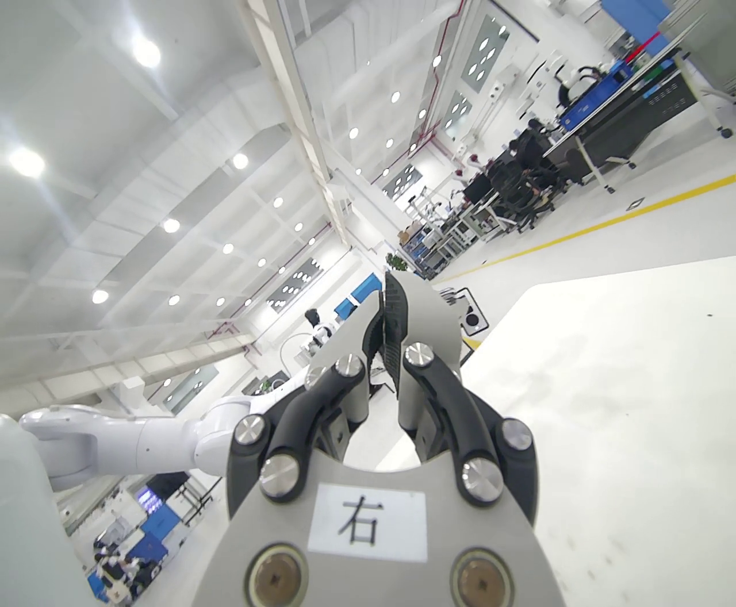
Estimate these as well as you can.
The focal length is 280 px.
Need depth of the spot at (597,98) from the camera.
2.125 m.
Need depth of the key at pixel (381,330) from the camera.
0.116 m.
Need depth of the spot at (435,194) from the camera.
6.058 m.
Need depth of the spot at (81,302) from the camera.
3.187 m.
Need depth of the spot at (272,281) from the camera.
6.356 m.
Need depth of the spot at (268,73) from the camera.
2.654 m.
